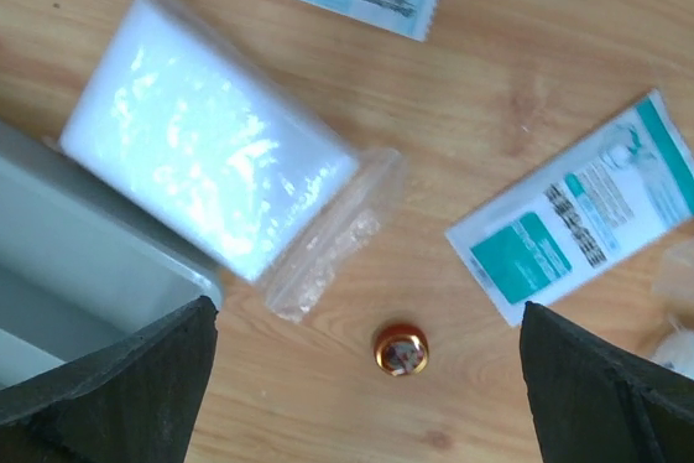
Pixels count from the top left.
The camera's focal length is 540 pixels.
Q1. By how much, and which way, is the grey tray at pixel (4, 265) off to the side of the gripper? No need to be exact. Use a full sentence.
A1. To line the gripper up with the grey tray, it needs to move 7 inches to the left.

Q2. does the gripper need to shift right to line up with the small copper cap
Reply YES or NO.
A2. YES

Q3. Depth reading at the small copper cap? No need to be exact. Use a full sentence.
A3. Measured from the camera, the small copper cap is 10 inches away.

